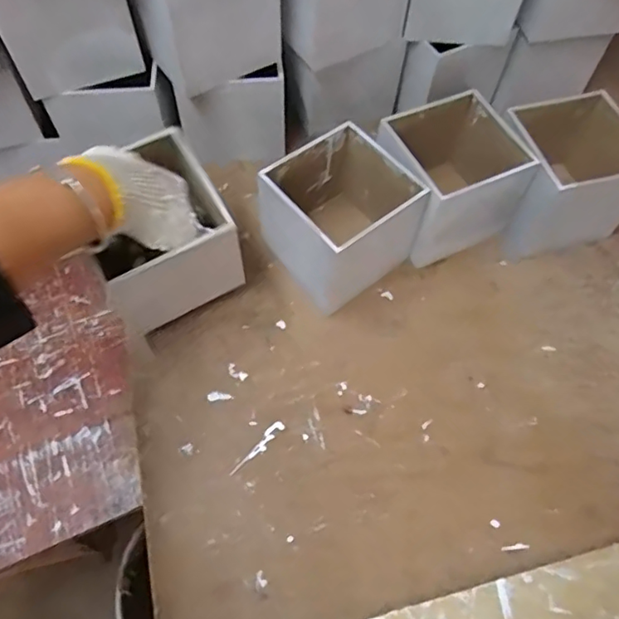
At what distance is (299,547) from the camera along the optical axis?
0.45m

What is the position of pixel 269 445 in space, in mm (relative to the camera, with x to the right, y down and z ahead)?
(-35, 120, 484)

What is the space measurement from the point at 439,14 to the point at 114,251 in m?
0.41

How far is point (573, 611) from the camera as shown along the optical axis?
0.42 metres

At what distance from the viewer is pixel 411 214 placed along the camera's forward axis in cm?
50.1

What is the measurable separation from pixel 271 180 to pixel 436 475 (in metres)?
0.30

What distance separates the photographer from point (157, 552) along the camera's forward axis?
0.44 metres

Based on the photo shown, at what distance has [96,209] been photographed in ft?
1.20

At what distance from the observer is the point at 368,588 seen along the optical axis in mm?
434

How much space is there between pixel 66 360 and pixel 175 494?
1.112ft

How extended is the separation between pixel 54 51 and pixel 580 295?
56.7cm

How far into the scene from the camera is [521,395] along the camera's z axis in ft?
1.69

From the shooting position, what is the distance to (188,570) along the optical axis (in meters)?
0.44

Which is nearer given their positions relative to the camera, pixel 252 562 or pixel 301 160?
pixel 252 562

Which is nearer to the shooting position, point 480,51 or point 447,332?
point 447,332

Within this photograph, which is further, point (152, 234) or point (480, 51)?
point (480, 51)

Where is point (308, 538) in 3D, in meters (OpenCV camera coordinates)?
(-0.001, 0.187, 0.449)

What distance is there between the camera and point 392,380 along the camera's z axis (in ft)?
1.69

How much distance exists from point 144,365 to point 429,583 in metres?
0.31

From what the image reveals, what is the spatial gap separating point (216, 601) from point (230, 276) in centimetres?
26.7

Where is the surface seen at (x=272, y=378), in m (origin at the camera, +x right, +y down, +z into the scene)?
(-0.035, 0.065, 0.514)

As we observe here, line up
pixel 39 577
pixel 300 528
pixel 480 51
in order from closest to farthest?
1. pixel 300 528
2. pixel 480 51
3. pixel 39 577

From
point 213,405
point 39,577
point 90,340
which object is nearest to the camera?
point 213,405
